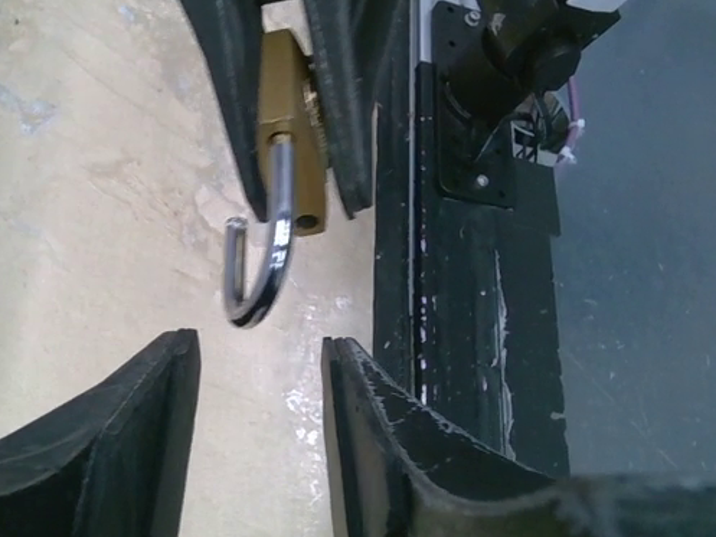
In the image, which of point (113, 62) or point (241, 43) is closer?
point (241, 43)

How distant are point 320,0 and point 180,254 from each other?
29.1 centimetres

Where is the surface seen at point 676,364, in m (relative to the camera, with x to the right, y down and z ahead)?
(0.251, 0.076, 0.526)

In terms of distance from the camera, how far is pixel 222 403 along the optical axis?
376 millimetres

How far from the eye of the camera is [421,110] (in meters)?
0.518

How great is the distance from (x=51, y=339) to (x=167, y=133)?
0.163 meters

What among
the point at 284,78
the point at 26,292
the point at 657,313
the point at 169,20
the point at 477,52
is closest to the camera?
the point at 284,78

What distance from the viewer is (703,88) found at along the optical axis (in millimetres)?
683

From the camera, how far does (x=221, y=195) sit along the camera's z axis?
0.423 m

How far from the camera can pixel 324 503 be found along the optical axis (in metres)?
0.382

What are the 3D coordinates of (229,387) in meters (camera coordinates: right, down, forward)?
(-0.080, 0.074, 0.381)

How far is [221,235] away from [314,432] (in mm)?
142

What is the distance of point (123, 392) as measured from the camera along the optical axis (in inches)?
3.86

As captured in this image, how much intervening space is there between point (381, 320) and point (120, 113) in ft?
0.762

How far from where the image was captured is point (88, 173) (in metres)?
0.389

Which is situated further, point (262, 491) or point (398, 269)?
point (398, 269)

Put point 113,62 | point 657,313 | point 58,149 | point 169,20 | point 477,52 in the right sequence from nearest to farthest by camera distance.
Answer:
1. point 58,149
2. point 113,62
3. point 169,20
4. point 477,52
5. point 657,313

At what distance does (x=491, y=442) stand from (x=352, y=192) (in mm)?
333

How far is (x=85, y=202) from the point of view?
382 mm

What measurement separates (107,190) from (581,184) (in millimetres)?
393

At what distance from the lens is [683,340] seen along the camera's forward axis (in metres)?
0.539

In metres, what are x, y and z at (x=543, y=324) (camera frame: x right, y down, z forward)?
(0.138, 0.042, 0.487)
